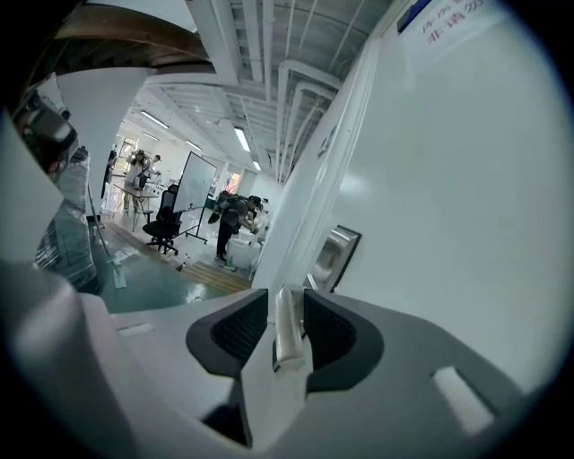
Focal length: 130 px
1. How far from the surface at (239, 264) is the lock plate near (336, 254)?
~2.701 m
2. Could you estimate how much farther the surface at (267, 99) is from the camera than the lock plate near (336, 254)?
~1.160 m
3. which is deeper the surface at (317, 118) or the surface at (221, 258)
the surface at (221, 258)
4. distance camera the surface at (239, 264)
~2.581 m
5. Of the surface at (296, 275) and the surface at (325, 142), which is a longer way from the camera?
the surface at (325, 142)
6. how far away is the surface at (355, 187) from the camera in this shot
~0.208 m
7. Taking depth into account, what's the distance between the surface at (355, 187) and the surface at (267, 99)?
~1.946 m
